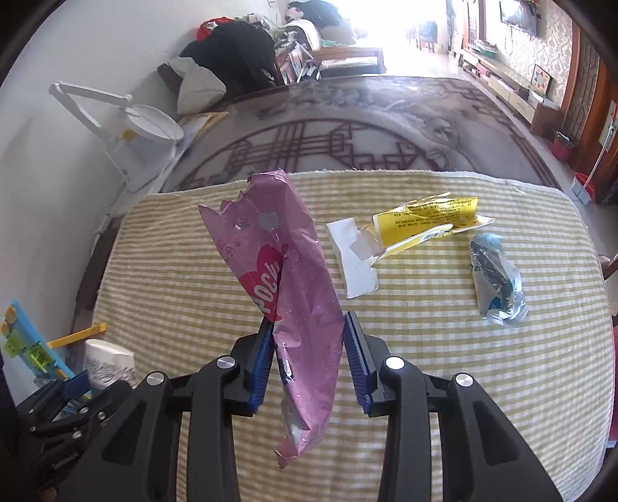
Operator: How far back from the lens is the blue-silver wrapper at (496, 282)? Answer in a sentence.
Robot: The depth of the blue-silver wrapper at (496, 282) is 5.8in.
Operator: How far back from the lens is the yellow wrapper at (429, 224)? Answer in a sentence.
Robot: The depth of the yellow wrapper at (429, 224) is 6.7in.
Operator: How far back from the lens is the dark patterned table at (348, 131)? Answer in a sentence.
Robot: The depth of the dark patterned table at (348, 131) is 13.0in.
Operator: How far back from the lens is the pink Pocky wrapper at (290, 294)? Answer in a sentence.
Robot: The depth of the pink Pocky wrapper at (290, 294) is 4.4in.
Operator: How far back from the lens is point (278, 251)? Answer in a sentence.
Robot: The depth of point (278, 251) is 4.4in.
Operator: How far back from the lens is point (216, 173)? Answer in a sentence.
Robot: The depth of point (216, 173) is 13.8in.
